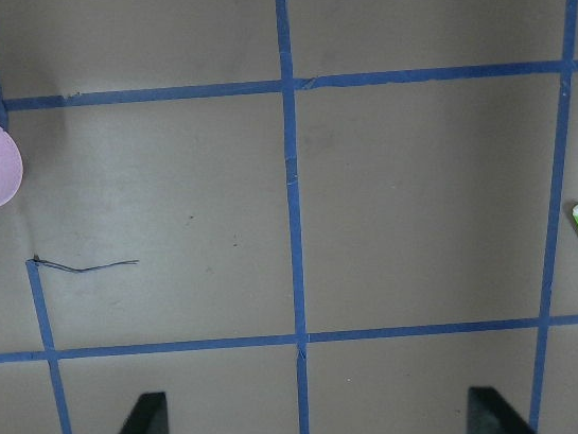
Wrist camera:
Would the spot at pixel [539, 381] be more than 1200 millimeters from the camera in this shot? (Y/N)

N

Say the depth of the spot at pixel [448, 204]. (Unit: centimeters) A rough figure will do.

~45 centimeters

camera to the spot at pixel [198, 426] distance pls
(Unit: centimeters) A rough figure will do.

~50 centimeters

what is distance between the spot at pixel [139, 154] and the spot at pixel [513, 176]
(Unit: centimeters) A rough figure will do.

~33 centimeters

